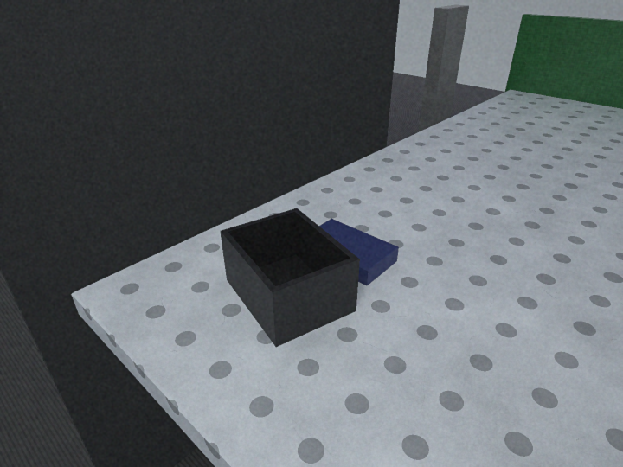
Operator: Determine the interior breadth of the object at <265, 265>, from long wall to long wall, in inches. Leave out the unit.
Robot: 3
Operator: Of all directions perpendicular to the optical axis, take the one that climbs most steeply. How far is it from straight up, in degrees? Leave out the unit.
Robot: 32
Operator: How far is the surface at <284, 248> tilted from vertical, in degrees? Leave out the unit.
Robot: 0
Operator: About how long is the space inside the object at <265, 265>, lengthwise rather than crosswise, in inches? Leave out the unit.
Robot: 4
